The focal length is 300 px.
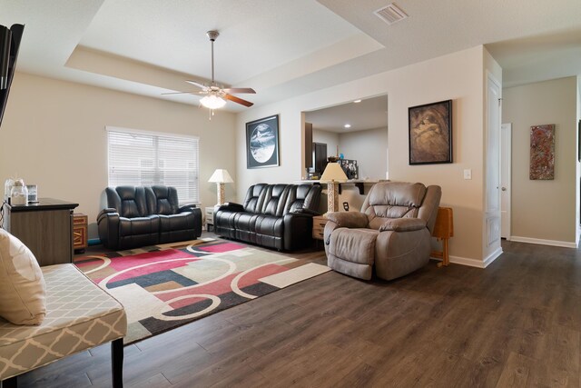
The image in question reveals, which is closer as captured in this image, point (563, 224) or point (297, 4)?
point (297, 4)

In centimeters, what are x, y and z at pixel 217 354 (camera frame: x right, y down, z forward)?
(-45, 99, 185)

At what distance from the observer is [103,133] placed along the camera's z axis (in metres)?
5.27

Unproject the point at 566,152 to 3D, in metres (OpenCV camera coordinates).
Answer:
(4.38, -0.66, 4.76)

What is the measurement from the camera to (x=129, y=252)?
14.9 feet

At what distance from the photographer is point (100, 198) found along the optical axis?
5.26 meters

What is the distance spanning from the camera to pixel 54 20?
3084 mm

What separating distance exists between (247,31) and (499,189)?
13.9 ft

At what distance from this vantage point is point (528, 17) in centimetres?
299

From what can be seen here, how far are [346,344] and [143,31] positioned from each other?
13.7ft

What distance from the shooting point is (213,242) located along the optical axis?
5254 mm

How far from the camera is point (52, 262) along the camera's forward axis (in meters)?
2.14

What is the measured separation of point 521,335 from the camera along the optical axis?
205cm

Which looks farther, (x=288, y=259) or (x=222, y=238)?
(x=222, y=238)

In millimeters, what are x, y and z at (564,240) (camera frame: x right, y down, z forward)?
(4355, 737, 4777)

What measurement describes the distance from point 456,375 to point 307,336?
89 centimetres

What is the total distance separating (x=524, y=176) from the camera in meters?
5.15

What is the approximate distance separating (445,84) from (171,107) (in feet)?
16.3

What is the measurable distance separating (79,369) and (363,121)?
26.1 ft

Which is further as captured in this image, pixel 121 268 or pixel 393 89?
pixel 393 89

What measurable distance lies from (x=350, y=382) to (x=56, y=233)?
2202 mm

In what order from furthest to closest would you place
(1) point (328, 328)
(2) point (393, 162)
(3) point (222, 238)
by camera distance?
(3) point (222, 238)
(2) point (393, 162)
(1) point (328, 328)

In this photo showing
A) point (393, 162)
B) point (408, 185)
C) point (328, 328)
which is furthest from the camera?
point (393, 162)
